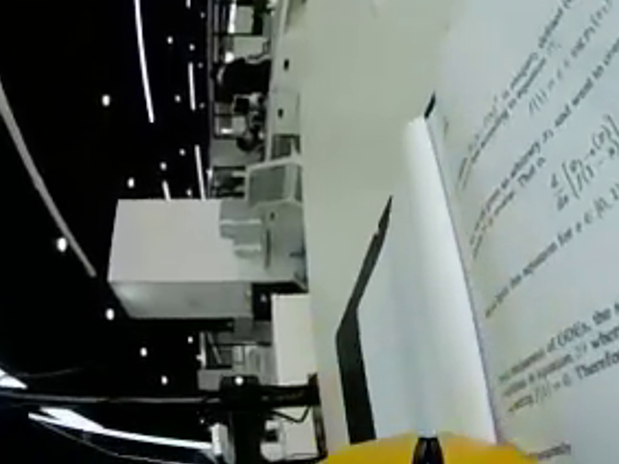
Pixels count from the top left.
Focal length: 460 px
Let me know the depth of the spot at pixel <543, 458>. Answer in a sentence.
Relative to the camera, the spot at pixel <543, 458> sits at a depth of 7.8 cm.

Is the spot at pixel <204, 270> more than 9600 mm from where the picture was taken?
no

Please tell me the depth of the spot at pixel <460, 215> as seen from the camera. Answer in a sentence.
The camera is separated from the spot at pixel <460, 215> by 12.2 cm.

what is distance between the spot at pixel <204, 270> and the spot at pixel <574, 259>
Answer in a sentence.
Measured point to point, the spot at pixel <204, 270> and the spot at pixel <574, 259> are 441.7 cm apart.

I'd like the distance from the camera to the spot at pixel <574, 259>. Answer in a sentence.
In this image, the depth of the spot at pixel <574, 259> is roughly 7.3 cm.

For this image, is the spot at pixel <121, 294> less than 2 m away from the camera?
no

